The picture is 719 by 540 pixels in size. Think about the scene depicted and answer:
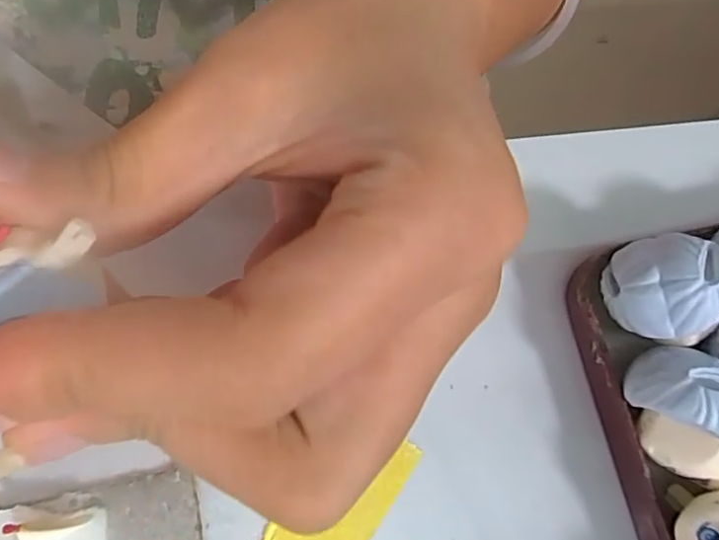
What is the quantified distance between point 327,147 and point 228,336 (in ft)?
0.114

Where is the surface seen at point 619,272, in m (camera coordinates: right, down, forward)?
(0.054, 0.000, 0.126)

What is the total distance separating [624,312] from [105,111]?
20.0 cm

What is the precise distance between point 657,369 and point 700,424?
12 millimetres

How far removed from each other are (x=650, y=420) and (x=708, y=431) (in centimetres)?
1.1

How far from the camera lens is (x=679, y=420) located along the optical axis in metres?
0.115

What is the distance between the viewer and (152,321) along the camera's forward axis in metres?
0.065

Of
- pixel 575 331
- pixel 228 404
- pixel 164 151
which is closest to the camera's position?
pixel 228 404

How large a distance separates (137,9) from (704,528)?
0.812 feet

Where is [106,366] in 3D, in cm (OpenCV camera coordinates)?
(-3.0, 1.1, 6.3)

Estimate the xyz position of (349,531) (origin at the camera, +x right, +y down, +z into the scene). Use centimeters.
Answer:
(-0.3, 5.6, 12.2)

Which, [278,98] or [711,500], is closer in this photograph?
[278,98]

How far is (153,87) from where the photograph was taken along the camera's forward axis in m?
0.231

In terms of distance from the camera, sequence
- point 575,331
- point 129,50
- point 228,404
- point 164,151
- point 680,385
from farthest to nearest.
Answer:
1. point 129,50
2. point 575,331
3. point 680,385
4. point 164,151
5. point 228,404

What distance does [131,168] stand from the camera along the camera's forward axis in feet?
0.282

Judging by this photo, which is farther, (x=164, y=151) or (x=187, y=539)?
(x=187, y=539)

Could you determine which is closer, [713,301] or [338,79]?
[338,79]

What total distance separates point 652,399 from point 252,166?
9.0 cm

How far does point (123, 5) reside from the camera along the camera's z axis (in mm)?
221

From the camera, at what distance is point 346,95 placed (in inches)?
3.43

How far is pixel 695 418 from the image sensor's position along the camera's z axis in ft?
0.368

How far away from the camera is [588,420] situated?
0.137 m

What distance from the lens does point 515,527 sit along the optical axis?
0.126m
